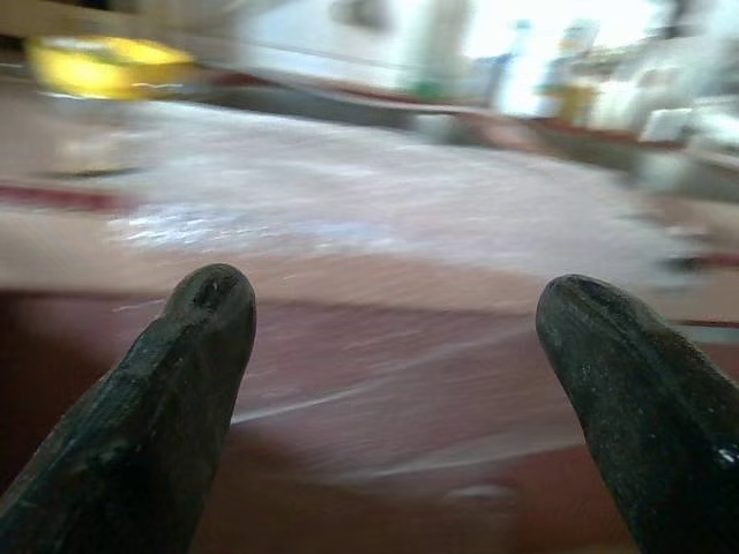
the spot at pixel (493, 89) camera range: 82.8 centimeters
the spot at pixel (707, 98) z-depth: 88.6 centimeters
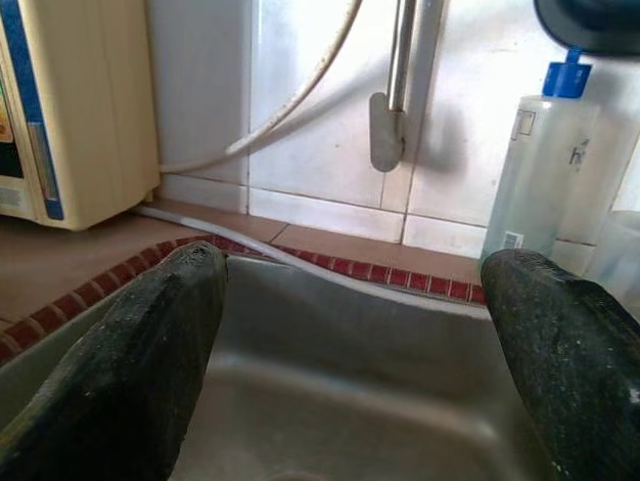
the spot at pixel (310, 159) camera range: 45.9 centimeters
the spot at pixel (580, 193) z-depth: 39.2 centimeters
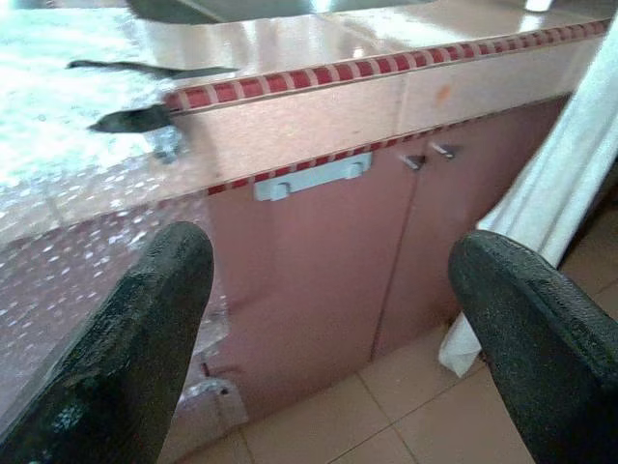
the spot at pixel (94, 293) camera range: 31.4 centimeters
the spot at pixel (372, 43) z-depth: 36.0 centimeters
